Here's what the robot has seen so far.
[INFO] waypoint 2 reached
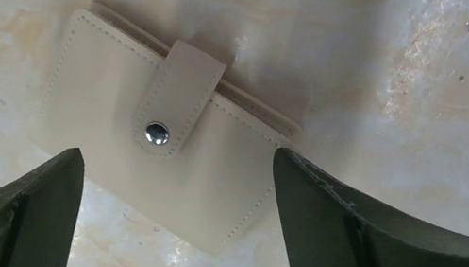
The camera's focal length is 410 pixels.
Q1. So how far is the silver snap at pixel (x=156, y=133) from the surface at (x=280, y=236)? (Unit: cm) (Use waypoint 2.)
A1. around 7.6 cm

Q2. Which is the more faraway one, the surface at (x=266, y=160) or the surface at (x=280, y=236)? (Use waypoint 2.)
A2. the surface at (x=280, y=236)

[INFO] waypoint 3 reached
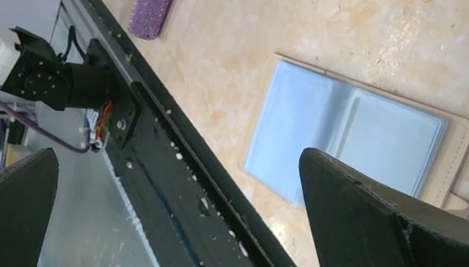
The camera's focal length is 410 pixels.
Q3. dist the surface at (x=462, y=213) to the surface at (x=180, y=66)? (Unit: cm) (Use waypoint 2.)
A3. around 12.5 cm

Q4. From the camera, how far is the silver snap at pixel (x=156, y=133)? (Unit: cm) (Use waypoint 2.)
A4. around 17.1 cm

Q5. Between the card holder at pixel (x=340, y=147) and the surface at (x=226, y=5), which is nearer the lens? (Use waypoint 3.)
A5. the card holder at pixel (x=340, y=147)

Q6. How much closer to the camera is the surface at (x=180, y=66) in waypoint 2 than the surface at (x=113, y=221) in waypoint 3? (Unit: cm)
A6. 38.8 cm

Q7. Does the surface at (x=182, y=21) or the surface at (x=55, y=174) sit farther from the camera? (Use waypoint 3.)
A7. the surface at (x=182, y=21)

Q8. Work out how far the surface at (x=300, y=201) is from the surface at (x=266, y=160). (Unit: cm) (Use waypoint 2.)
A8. around 5.3 cm

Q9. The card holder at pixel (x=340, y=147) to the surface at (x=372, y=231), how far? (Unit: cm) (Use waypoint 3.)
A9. around 19.0 cm

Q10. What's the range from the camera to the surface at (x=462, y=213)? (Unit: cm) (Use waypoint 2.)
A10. around 17.3 cm

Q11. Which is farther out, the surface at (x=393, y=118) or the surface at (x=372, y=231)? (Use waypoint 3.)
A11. the surface at (x=393, y=118)

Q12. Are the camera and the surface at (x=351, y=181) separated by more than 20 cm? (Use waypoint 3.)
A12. no

